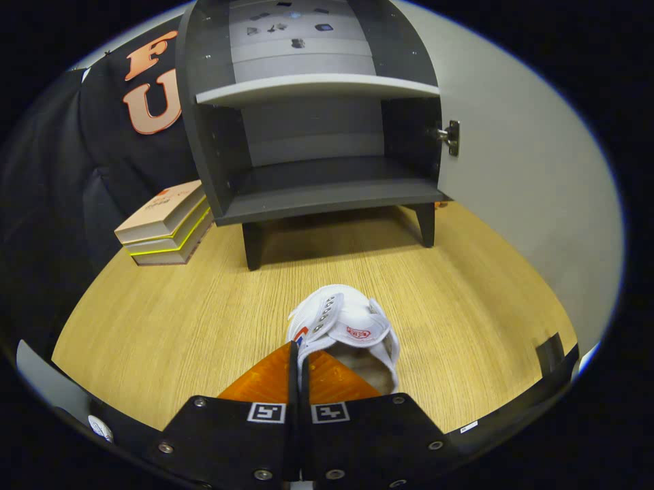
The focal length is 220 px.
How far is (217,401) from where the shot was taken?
5.8 cm

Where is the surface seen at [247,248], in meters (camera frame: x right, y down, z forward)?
(-0.121, 0.005, 0.326)

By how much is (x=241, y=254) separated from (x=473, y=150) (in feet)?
1.313

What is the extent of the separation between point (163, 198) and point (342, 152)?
432 millimetres

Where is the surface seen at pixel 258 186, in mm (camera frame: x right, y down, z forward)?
(-109, -110, 341)

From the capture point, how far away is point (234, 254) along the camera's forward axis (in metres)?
0.376

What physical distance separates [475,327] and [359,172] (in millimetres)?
325

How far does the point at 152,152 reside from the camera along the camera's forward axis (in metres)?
0.576

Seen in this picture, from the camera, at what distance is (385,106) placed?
376 millimetres

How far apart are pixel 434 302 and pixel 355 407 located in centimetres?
23.2

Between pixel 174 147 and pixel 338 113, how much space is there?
59.8 cm

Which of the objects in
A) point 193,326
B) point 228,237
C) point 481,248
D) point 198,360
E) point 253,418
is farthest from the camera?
point 228,237

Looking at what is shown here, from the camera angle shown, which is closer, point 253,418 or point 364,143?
point 253,418

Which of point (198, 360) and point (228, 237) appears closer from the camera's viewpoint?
point (198, 360)

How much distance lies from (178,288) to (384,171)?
1.390ft

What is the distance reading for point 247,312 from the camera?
0.264 meters

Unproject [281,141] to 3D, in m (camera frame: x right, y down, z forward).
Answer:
(-0.093, -0.260, 0.432)

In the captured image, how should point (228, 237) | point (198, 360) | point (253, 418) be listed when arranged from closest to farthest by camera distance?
point (253, 418) → point (198, 360) → point (228, 237)

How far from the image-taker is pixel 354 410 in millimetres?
60

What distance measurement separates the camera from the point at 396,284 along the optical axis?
11.36 inches

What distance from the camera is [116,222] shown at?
62.3 cm

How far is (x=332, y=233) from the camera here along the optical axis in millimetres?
404

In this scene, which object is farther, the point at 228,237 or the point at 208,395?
the point at 228,237
